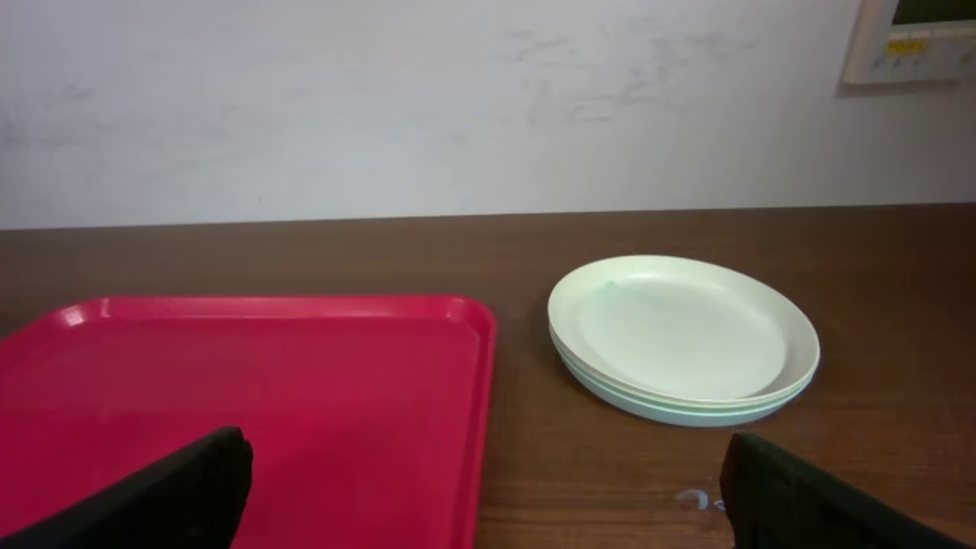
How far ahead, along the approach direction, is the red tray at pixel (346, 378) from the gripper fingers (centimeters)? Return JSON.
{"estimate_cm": 23.0}
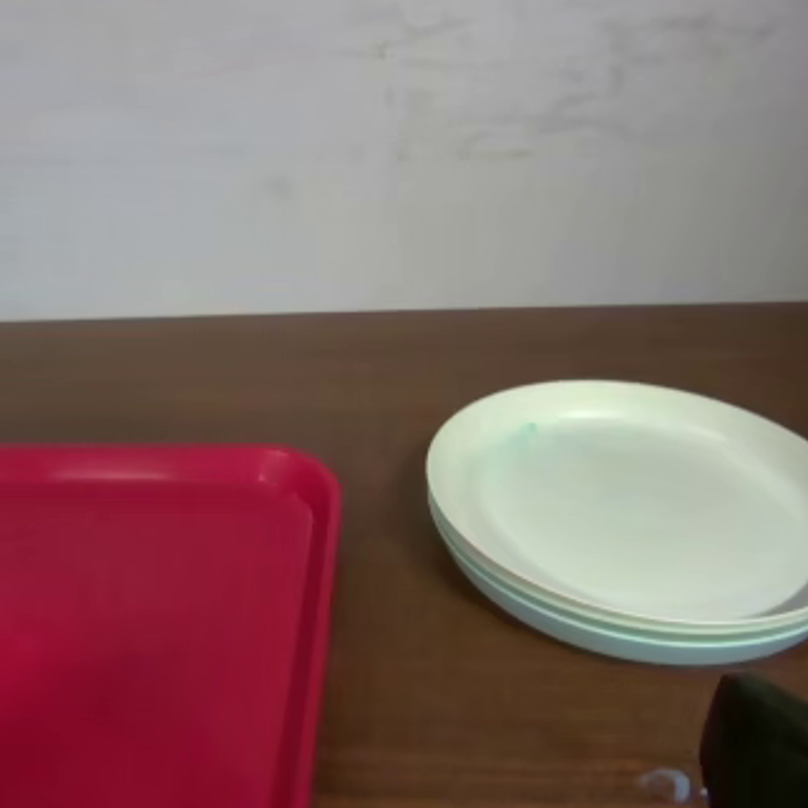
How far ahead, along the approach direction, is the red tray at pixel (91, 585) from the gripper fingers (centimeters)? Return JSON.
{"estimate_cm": 22.9}
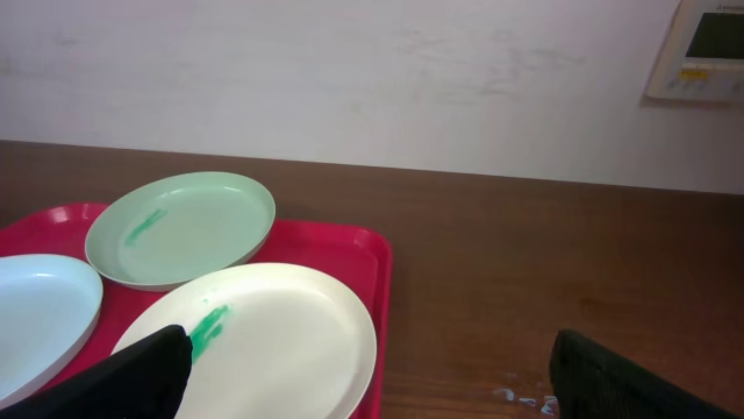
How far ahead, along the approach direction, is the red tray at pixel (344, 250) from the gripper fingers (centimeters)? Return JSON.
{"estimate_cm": 28.7}
